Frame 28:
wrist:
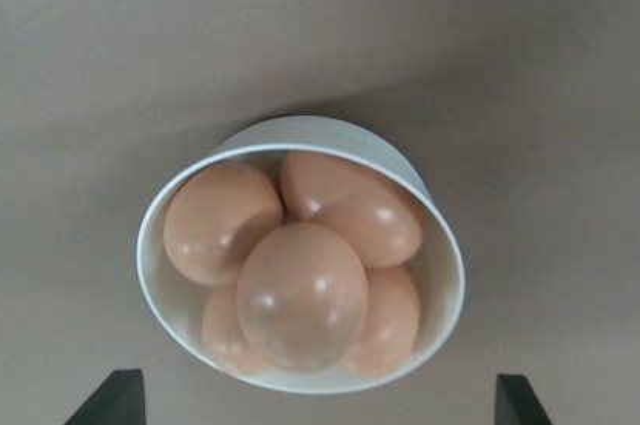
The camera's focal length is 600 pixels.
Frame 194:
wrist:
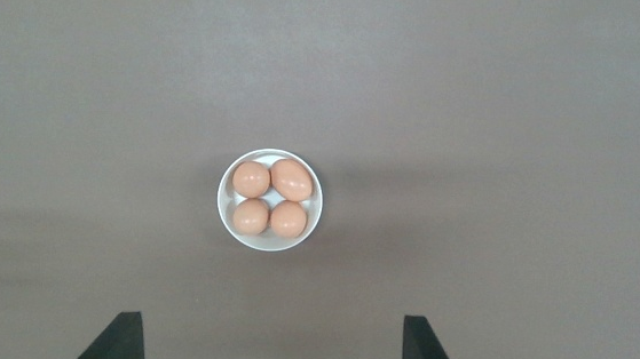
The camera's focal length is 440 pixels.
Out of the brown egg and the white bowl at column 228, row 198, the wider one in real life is the white bowl.
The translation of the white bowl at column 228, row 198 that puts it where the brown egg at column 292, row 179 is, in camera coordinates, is 7.5 cm right, 2.2 cm up and 1.6 cm back.
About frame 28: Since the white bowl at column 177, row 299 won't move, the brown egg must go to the left in the image to meet it.
